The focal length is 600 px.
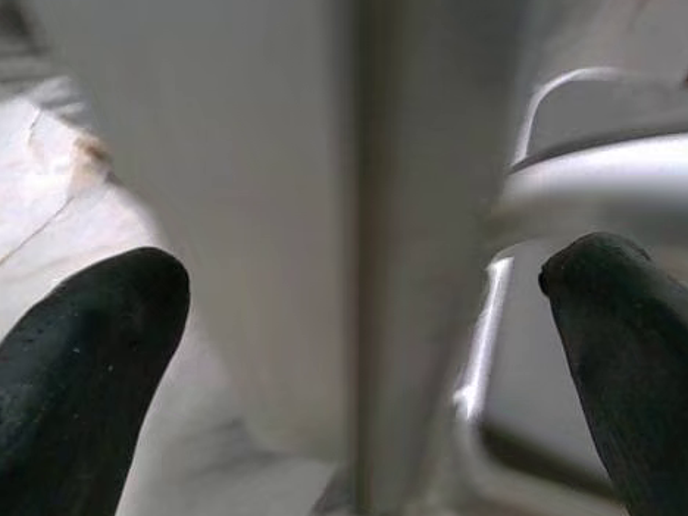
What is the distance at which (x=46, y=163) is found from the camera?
995 millimetres

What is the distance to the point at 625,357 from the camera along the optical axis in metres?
0.080

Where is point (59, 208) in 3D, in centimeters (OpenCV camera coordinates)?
(-46.8, -8.2, 94.1)

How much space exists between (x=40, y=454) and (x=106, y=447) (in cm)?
1.4

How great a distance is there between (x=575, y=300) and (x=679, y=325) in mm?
23

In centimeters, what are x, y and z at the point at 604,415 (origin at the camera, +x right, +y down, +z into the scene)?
(3.8, 2.3, 8.6)

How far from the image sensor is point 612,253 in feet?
0.296

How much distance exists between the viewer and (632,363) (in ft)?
0.256

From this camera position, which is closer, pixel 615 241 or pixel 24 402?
pixel 24 402

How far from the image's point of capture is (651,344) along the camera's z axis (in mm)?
74

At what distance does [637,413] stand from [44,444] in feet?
0.233

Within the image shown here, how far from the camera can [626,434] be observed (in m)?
0.080

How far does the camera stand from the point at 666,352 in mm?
71

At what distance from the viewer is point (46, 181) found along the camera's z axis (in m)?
0.973

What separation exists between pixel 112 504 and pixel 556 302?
7.6 centimetres

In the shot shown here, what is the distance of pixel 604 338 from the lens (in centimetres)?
8.5

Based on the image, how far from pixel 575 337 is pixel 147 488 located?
762 millimetres

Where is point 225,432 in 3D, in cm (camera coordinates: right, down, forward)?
(-15.8, 23.3, 77.9)
